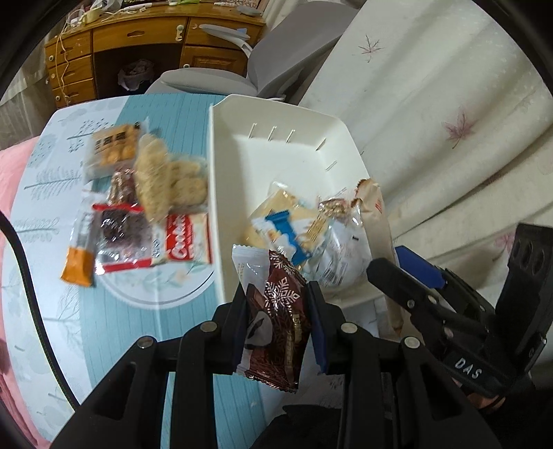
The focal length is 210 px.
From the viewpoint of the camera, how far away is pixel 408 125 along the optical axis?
246 mm

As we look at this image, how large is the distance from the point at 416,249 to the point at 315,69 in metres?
0.490

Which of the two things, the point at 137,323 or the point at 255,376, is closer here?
the point at 255,376

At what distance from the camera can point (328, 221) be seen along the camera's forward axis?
301 millimetres

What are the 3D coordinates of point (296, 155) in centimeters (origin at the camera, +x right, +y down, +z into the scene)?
(4.1, -15.0, 38.3)

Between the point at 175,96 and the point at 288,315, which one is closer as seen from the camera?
the point at 288,315

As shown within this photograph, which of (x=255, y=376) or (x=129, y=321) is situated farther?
(x=129, y=321)

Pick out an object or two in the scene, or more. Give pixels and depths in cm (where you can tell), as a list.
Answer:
- brown snack pack (276,327): 9.7 cm
- table (145,304): 21.1 cm
- white bin (221,193)

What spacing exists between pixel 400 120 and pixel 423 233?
184 mm

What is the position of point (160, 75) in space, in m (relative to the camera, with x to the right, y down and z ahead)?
(-0.791, -1.103, 1.000)

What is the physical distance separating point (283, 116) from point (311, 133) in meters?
0.075

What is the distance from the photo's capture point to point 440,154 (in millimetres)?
218

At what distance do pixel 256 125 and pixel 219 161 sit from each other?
9.3 cm

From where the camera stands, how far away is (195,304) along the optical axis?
23.6cm

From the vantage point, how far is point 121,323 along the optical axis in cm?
19.0

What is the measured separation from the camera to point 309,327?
0.321 ft

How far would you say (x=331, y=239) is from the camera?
0.884 ft

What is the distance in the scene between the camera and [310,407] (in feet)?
0.741
